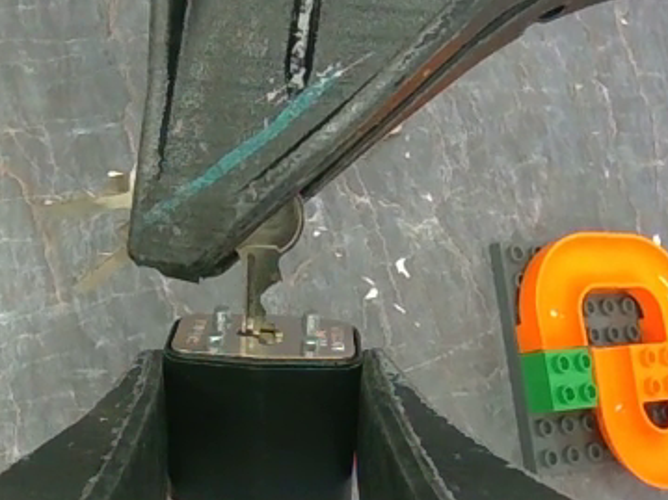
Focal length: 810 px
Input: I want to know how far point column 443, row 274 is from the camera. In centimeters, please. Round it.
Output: The camera is 44 cm from point column 443, row 274.
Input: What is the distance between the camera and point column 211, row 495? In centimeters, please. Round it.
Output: 14 cm, roughly.
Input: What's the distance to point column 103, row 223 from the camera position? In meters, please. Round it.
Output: The camera is 0.35 m from point column 103, row 223.
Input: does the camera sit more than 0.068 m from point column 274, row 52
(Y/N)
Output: Y
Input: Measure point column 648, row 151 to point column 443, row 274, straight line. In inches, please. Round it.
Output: It's about 8 in.
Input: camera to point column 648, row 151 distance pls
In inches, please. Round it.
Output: Around 22 in.
